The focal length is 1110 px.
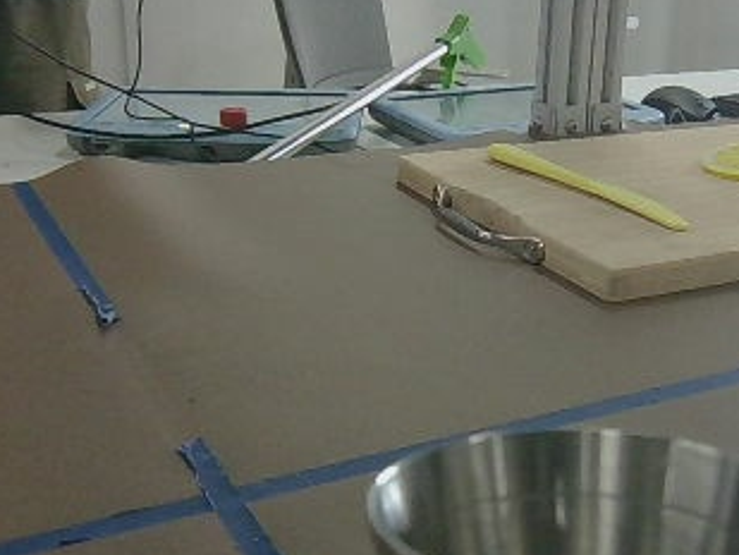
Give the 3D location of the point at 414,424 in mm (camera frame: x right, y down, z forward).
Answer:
(17, 54, 404)

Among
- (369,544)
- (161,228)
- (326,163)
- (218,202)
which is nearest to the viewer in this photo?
(369,544)

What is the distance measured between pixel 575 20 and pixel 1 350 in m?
0.49

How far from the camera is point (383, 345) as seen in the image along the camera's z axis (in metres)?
0.47

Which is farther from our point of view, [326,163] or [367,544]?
[326,163]

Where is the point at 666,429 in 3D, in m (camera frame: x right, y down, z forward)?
(0.109, 0.056, 0.400)

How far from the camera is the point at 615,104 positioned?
823 millimetres

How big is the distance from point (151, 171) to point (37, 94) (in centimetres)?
97.4

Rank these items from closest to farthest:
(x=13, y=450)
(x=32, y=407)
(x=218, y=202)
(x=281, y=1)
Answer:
(x=13, y=450)
(x=32, y=407)
(x=218, y=202)
(x=281, y=1)

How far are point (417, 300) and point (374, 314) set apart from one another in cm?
2.8

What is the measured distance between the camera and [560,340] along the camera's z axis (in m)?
0.48

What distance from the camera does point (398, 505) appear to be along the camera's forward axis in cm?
18.6

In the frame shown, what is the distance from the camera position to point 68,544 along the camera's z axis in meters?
0.34

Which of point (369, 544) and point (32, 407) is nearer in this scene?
point (369, 544)

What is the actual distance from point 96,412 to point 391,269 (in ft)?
0.62

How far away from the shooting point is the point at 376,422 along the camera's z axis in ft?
1.33

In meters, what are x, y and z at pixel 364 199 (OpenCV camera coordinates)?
(-0.002, -0.047, 0.676)

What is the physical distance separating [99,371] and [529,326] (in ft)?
0.60

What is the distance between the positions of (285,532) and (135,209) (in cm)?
35.3

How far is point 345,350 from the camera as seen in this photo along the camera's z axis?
466 mm

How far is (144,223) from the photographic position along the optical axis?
24.84 inches

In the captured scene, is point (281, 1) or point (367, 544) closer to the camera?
point (367, 544)

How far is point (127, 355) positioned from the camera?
0.46 metres
